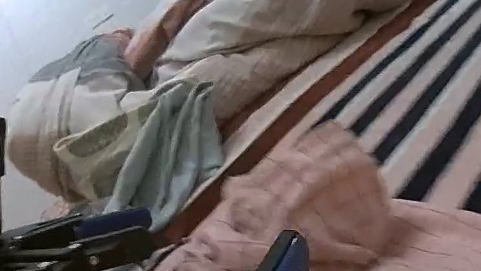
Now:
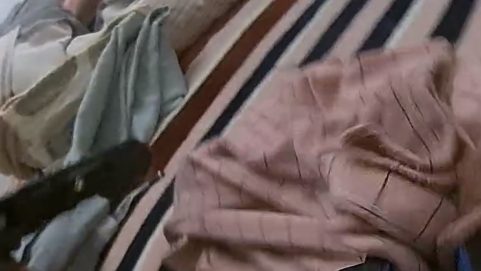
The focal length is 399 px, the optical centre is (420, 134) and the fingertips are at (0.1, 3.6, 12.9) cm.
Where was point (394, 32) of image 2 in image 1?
[397, 148]
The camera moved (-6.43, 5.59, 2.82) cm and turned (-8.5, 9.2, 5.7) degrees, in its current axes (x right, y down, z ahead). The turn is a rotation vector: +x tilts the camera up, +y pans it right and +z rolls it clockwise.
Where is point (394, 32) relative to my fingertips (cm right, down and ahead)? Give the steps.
In image 1: (397, 148)
Lens distortion: small
Corrected for the turn = (397, 148) rotated by (8.5, -9.2, -5.7) degrees = (330, 94)
Disparity in x = 330 − 394 = -64 px
Pixels from centre = 330 − 420 = -90 px
Depth = (focal length × move right − pixels from centre × move ahead) / disparity = (399 × (-6.43) − (-90) × 2.82) / (-64) = (-2565.57 − (-253.8)) / (-64) = -2311.77 / (-64) = 36.1 cm
Right of the camera ≈ -2.4 cm
Down from the camera ≈ -9.5 cm
From the fingertips = (right, down, depth) − fingertips = (-2.4, -9.5, 36.1) − (0.1, 3.6, 12.9) = (-2.5, -13.1, 23.2) cm
Between the fingers? no
